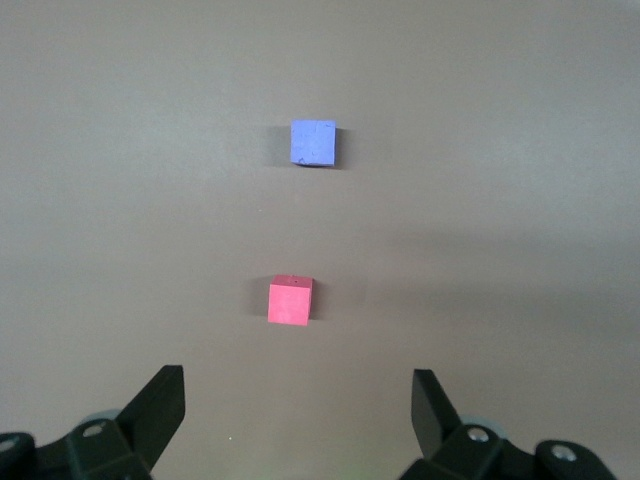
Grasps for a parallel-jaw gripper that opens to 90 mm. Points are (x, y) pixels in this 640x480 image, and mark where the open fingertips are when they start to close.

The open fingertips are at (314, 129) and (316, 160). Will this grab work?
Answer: No

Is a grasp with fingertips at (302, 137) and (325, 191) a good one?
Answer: No

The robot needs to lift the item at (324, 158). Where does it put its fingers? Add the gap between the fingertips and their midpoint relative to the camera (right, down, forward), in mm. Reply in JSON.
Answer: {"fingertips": [[286, 143], [340, 145]], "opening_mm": 79, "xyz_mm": [-14, -145, 566]}

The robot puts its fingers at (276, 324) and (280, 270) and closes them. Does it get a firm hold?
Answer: Yes

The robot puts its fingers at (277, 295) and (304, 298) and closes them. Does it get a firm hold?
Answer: No

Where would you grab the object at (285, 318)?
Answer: [[265, 296], [317, 300]]

